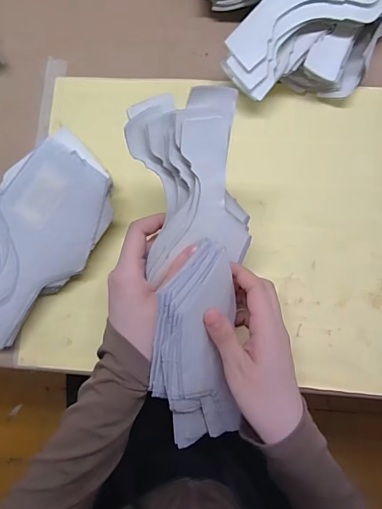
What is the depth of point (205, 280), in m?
0.280
